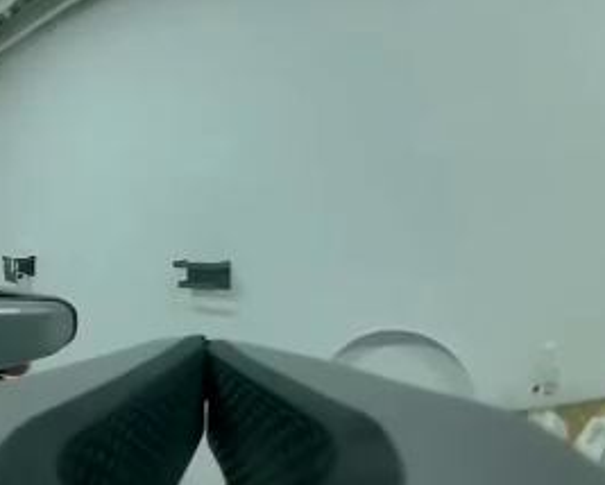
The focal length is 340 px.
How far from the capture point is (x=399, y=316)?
0.968 m

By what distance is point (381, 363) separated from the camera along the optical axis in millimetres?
734

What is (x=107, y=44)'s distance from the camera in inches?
48.27

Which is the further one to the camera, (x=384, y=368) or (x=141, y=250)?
(x=141, y=250)

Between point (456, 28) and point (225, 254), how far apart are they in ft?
3.285

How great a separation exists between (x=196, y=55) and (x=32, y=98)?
114.8 centimetres

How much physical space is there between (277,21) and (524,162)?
88.1cm

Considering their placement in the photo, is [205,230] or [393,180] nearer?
[393,180]

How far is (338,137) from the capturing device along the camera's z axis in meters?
0.993

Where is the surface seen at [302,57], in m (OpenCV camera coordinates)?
(0.023, -0.588, 1.006)

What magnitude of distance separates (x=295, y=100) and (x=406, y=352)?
76.4cm

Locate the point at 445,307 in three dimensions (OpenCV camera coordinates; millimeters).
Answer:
(381, 177, 939)

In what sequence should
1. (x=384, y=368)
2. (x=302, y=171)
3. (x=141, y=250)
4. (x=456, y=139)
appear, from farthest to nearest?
(x=141, y=250), (x=302, y=171), (x=456, y=139), (x=384, y=368)

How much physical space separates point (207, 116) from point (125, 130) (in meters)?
0.400

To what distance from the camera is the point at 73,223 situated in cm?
128.7

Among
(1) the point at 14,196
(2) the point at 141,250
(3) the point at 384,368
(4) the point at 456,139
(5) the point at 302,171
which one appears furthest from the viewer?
(1) the point at 14,196

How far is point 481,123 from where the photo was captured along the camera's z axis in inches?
35.15

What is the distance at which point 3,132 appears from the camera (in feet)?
4.832

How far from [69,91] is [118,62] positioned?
36.5 centimetres

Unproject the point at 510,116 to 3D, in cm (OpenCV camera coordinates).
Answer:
(58.7, -31.2, 87.1)

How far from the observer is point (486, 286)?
910 millimetres

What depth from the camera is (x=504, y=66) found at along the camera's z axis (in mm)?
864

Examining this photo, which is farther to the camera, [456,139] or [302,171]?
[302,171]
